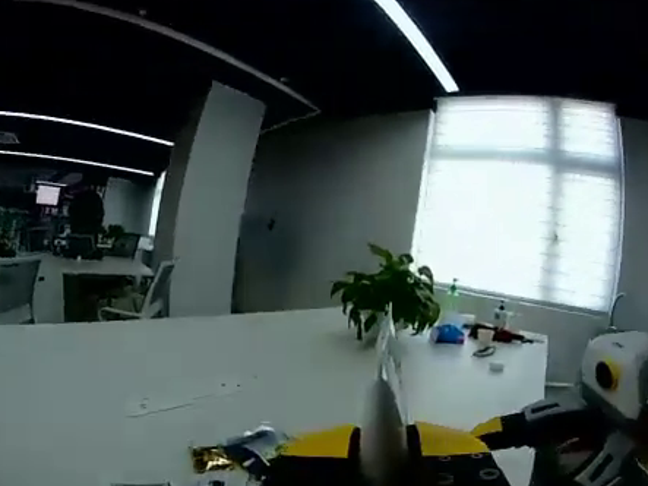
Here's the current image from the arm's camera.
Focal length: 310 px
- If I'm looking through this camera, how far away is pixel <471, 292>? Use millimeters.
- 2262 millimeters
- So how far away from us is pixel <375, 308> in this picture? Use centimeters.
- 104.3 centimeters
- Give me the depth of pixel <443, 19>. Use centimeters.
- 185.7 centimeters
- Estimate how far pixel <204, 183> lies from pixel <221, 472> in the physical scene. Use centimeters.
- 298.5 centimeters
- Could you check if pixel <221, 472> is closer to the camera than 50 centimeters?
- Yes
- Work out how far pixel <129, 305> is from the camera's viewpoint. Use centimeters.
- 275.2 centimeters
